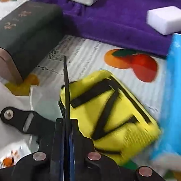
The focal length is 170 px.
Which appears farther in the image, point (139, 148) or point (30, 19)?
point (30, 19)

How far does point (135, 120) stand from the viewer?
0.159 metres

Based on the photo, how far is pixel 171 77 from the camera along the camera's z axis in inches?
6.79

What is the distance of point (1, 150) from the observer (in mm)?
138

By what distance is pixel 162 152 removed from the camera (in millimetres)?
123

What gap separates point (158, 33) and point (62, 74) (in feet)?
0.609

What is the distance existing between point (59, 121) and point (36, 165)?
1.80 inches

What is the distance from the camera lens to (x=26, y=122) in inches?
6.19

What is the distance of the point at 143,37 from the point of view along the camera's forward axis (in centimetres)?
22.2

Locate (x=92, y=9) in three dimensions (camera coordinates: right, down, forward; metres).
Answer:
(0.007, -0.163, 0.306)

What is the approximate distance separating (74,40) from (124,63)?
91 mm

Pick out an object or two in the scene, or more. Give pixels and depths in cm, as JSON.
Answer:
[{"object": "purple towel", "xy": [122, 14], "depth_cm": 29.9}, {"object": "yellow pouch", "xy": [114, 114], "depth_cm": 16.6}]

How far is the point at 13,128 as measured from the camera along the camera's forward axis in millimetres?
155

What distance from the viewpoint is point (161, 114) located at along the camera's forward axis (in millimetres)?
180

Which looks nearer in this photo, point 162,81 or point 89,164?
point 89,164

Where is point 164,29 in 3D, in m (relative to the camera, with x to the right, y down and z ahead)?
(0.132, -0.102, 0.252)

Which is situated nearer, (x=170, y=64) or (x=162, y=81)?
(x=170, y=64)

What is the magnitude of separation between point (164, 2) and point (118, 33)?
20.4 cm
